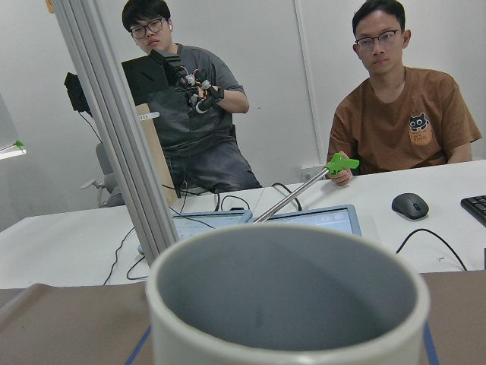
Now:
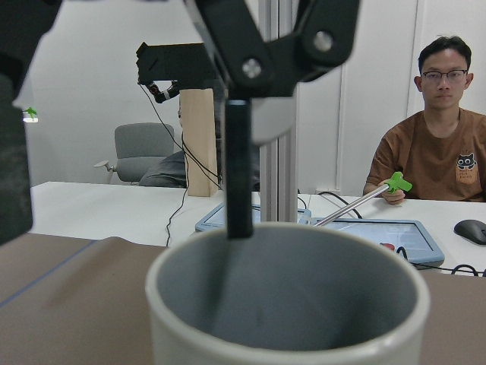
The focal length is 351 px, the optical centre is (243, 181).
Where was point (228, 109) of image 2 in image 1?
moved
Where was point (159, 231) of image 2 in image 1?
[108, 257]
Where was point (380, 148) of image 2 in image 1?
[334, 124]
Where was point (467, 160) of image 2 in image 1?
[419, 121]
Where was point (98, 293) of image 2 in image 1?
[0, 352]
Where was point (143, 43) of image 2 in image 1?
[69, 73]
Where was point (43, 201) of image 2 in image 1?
[15, 242]
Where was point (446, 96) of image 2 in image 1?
[383, 61]
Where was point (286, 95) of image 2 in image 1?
moved
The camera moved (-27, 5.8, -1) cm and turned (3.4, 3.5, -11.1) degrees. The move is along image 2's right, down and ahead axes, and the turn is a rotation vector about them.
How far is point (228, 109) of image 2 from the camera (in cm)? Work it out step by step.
Same point in image 1: it moved, so can't triangulate
Estimated depth ~ 11.7 cm
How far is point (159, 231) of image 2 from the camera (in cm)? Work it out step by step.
Same point in image 1: (108, 257)
Lens distortion: small
With the camera's turn undone = (108, 257) rotated by (-3.4, -3.5, 11.1) degrees = (66, 251)
Disparity in x = 66 - 159 = -93 px
Pixels from centre = 66 - 243 = -177 px
Depth = (focal length * move right - pixels from centre * move ahead) / disparity = (351 * (-27) - (-177) * (-1)) / (-93) = (-9477 - 177) / (-93) = -9654 / (-93) = 103.8 cm
